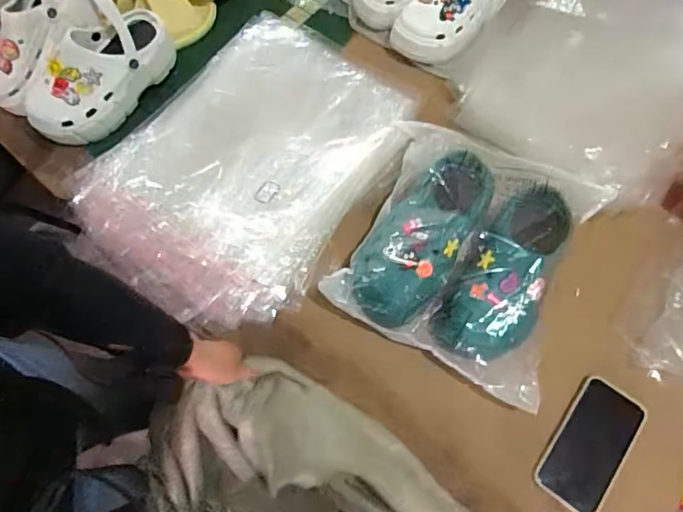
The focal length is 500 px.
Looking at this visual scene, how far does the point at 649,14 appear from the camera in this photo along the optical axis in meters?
0.829

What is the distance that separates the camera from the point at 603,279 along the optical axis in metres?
0.701

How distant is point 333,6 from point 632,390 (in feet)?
2.492

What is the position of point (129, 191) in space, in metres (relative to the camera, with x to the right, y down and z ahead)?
(-0.295, -0.090, 0.687)

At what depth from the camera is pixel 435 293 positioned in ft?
2.023

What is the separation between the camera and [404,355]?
2.185 ft

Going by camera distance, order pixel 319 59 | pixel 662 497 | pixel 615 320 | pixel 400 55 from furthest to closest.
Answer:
pixel 400 55 > pixel 319 59 > pixel 615 320 > pixel 662 497

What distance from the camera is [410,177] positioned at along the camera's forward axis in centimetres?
69.4

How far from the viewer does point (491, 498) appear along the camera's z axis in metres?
0.598

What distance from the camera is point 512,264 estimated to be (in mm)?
605

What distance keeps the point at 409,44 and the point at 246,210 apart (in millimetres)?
403

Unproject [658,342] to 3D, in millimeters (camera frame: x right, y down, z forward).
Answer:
(414, 114, 664)

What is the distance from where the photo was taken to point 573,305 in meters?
0.693

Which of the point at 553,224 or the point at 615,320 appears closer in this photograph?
the point at 553,224

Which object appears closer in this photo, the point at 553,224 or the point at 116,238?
the point at 553,224

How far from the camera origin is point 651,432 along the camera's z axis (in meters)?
0.620

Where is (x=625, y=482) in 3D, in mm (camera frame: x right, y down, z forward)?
(336, 269, 599)

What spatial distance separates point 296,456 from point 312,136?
44.4cm

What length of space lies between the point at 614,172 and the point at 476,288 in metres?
0.283

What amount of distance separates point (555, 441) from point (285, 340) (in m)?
0.362

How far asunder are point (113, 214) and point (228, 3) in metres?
0.434

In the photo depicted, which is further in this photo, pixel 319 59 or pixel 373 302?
pixel 319 59

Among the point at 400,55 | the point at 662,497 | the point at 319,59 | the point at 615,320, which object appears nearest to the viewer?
the point at 662,497
